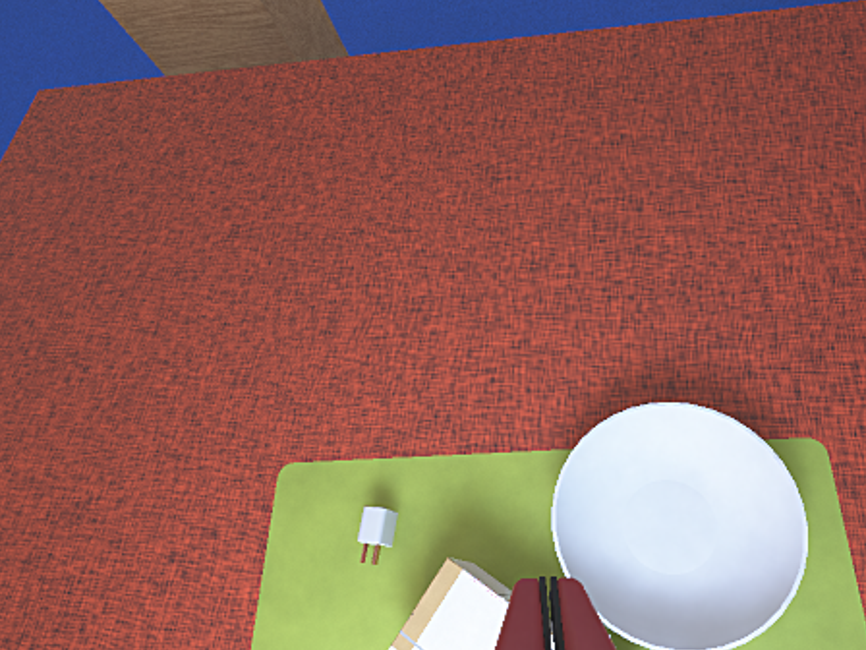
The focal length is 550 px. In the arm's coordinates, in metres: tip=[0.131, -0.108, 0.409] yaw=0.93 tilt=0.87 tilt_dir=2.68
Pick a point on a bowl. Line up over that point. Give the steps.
Bowl: at (681, 529)
Going straight down, the gripper lands at: (602, 594)
Gap right in the picture ≈ 0.070 m
Gap up in the picture ≈ 0.052 m
Picture right, in the arm's axes = (cos(yaw), sin(yaw)) = (cos(0.93), sin(0.93)) = (0.598, 0.802)
Picture up, in the arm's axes = (-sin(yaw), cos(yaw)) = (-0.802, 0.598)
Move = gap right × picture right + gap up × picture up = 0.070 × (0.598, 0.802) + 0.052 × (-0.802, 0.598) = (0.000, 0.087) m
New position = tip + move = (0.131, -0.108) + (0.000, 0.087) = (0.131, -0.021) m
Length of the move = √(0.000² + 0.087²) = 0.087 m
Lined up before the move (within 0.02 m)? 0.087 ≥ 0.02, so no
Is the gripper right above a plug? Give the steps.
Plug: at (375, 531)
Going straight down, the gripper lands at: (602, 594)
Gap right in the picture ≈ -0.195 m
Gap up in the picture ≈ 0.053 m
Picture right, in the arm's axes = (cos(yaw), sin(yaw)) = (cos(0.93), sin(0.93)) = (0.598, 0.802)
Picture up, in the arm's axes = (-sin(yaw), cos(yaw)) = (-0.802, 0.598)
Move = gap right × picture right + gap up × picture up = -0.195 × (0.598, 0.802) + 0.053 × (-0.802, 0.598) = (-0.159, -0.125) m
New position = tip + move = (0.131, -0.108) + (-0.159, -0.125) = (-0.028, -0.233) m
Length of the move = √((-0.159)² + (-0.125)²) = 0.202 m
Lined up (within 0.02 m)? 0.202 ≥ 0.02, so no
